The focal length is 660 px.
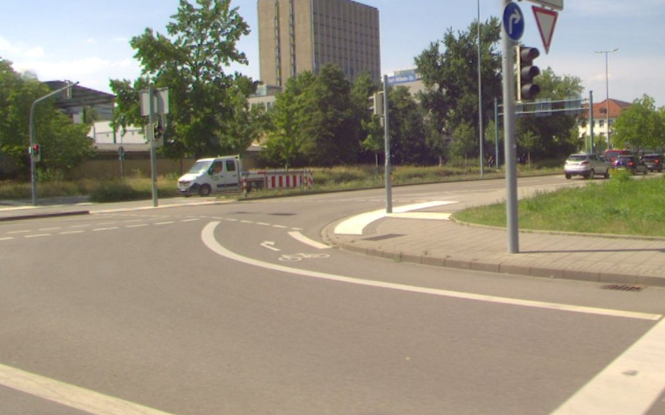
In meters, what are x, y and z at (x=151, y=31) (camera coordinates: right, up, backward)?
(-13.33, 12.81, -51.74)

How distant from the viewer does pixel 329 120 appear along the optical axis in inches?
2646

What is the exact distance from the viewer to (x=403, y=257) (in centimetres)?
1094

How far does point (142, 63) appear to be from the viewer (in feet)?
188

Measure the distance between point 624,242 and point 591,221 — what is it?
2.13 m

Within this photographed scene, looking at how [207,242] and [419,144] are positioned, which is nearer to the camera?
[207,242]

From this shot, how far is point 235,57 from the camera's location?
54.6 metres

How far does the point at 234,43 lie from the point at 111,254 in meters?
44.3

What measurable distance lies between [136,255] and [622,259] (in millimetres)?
8248

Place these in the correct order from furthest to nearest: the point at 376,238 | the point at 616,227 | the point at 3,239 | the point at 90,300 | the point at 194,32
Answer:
1. the point at 194,32
2. the point at 3,239
3. the point at 376,238
4. the point at 616,227
5. the point at 90,300

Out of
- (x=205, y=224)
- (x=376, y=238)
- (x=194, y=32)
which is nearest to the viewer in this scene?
(x=376, y=238)

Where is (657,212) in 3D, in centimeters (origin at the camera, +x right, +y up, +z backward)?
(686, -13, -1309)

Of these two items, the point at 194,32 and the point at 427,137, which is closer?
the point at 194,32

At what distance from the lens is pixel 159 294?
8.57 meters

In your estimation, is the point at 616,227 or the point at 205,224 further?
the point at 205,224

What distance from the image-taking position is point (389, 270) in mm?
10026

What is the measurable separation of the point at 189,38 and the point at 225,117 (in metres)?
10.8

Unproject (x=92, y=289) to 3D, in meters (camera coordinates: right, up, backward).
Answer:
(-3.03, -1.01, -9.14)

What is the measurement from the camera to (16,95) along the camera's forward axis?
40.4 meters

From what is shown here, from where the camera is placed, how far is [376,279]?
9291mm

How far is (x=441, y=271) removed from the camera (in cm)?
961

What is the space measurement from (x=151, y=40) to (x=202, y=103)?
6.00 meters

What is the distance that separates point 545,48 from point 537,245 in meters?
3.17
